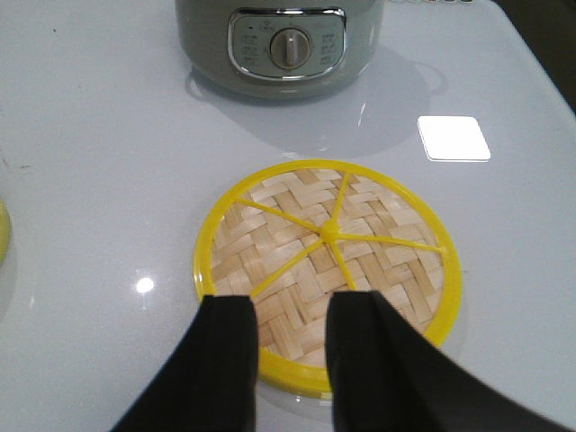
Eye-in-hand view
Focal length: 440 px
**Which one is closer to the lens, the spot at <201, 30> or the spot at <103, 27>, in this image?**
Of the spot at <201, 30> and the spot at <103, 27>, the one in front from the camera's view is the spot at <201, 30>.

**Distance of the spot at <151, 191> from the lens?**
From the viewpoint of this photo, the spot at <151, 191> is 0.431m away.

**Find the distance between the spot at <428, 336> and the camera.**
The distance from the camera to the spot at <428, 336> comes out to 0.324m.

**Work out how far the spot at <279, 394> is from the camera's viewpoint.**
The estimated depth of the spot at <279, 394> from the camera is 0.312m.

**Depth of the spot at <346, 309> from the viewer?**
The range from the camera to the spot at <346, 309> is 0.102m.

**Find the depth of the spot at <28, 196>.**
The distance from the camera to the spot at <28, 196> is 0.420m.

